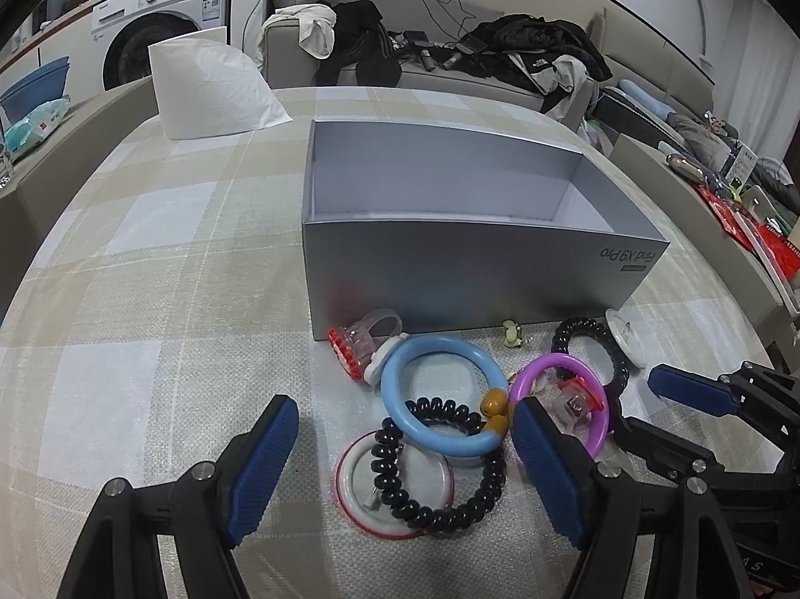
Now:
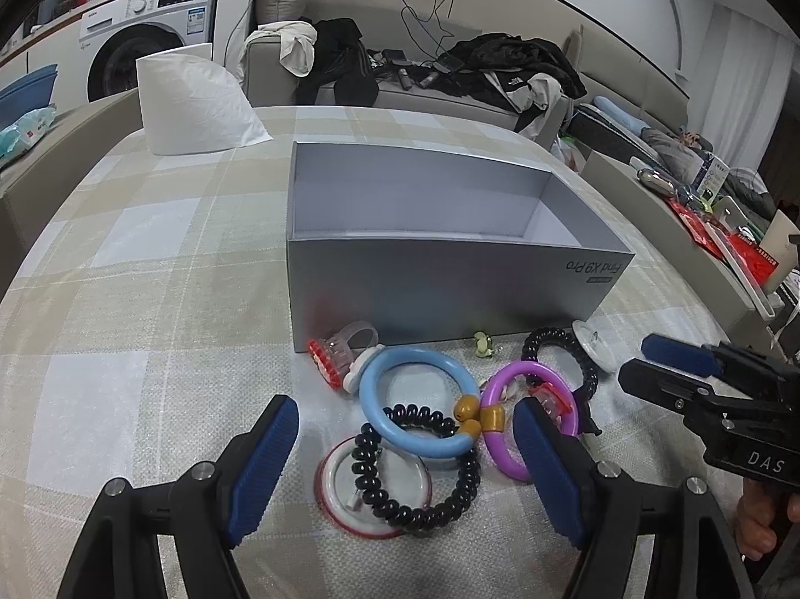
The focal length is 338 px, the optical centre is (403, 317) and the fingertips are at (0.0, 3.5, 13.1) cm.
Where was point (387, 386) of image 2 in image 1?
[410, 378]
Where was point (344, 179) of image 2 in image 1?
[365, 159]
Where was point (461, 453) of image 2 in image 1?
[486, 451]
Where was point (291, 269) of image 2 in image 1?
[308, 253]
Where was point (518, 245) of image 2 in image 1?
[549, 230]
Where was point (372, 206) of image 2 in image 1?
[395, 187]
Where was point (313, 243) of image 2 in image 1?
[332, 225]
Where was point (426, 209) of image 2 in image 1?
[452, 190]
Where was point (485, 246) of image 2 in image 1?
[514, 230]
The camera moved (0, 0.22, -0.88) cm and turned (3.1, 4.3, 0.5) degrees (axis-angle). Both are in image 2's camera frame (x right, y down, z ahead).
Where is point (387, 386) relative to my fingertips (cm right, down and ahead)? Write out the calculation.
Match in image 1: (410, 378)
Lens distortion: too large to triangulate
Estimated depth: about 14.8 cm
Right of the camera = (x - centre x) * depth / focal length = (387 - 403) * 14.8 / 338 = -0.7 cm
Down from the camera = (y - centre y) * depth / focal length = (386 - 317) * 14.8 / 338 = 3.0 cm
Offset = (right, down, depth) - fingertips = (-0.7, 3.0, 14.8) - (0.0, 3.5, 13.1) = (-0.7, -0.5, 1.7) cm
Would the fingertips close on that exact spot? no
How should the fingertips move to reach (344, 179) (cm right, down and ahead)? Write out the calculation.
Match in image 1: (365, 159)
Lens distortion: small
With the camera's turn undone = (365, 159) rotated by (-3.1, -4.3, -0.5) degrees = (339, 180)
Shift in x = 339 - 344 = -5 px, too small to triangulate
Estimated depth: about 19.2 cm
Right of the camera: about -3.6 cm
Down from the camera: about -8.4 cm
Offset = (right, down, depth) - fingertips = (-3.6, -8.4, 19.2) - (0.0, 3.5, 13.1) = (-3.6, -11.9, 6.1) cm
Would the fingertips close on that exact spot? no
